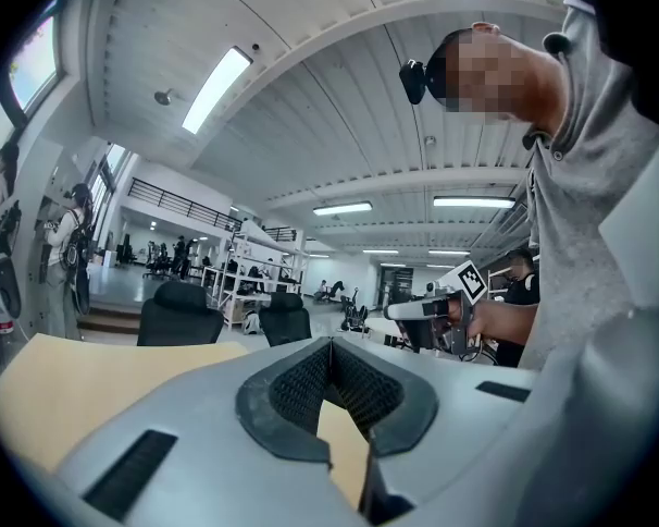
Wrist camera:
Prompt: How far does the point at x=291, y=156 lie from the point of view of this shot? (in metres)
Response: 2.09

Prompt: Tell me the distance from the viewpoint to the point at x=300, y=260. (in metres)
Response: 4.43

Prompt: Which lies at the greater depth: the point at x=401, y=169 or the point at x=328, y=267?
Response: point at x=328, y=267

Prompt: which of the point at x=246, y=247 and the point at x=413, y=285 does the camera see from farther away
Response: point at x=413, y=285

